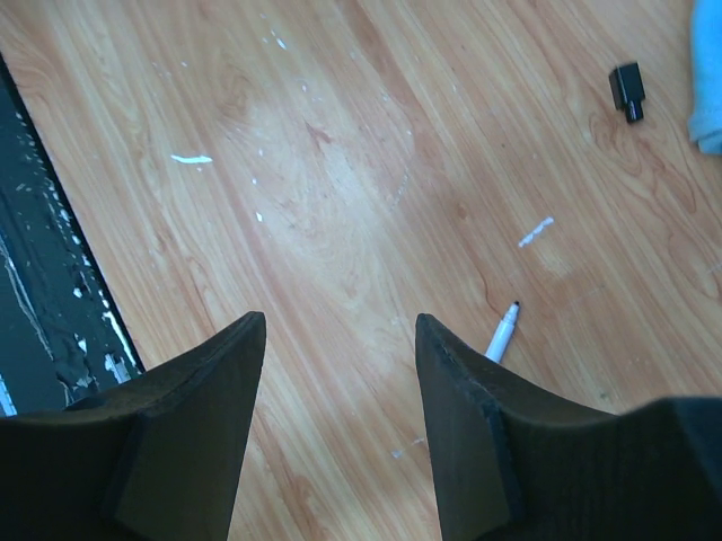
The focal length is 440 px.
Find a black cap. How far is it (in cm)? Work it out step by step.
Pixel: (626, 90)
Endpoints: (621, 65), (634, 121)
Apparent span = √((634 − 621)² + (121 − 65)²) = 57 px
Physical span ≈ 3.4 cm
Depth = focal length × physical span ÷ apparent span = 440 × 3.4 ÷ 57 = 26.2 cm
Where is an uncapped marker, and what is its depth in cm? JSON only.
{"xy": [501, 330], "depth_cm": 27.2}
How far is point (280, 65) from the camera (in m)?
0.314
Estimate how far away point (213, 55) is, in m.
0.325
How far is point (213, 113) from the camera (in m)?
0.325
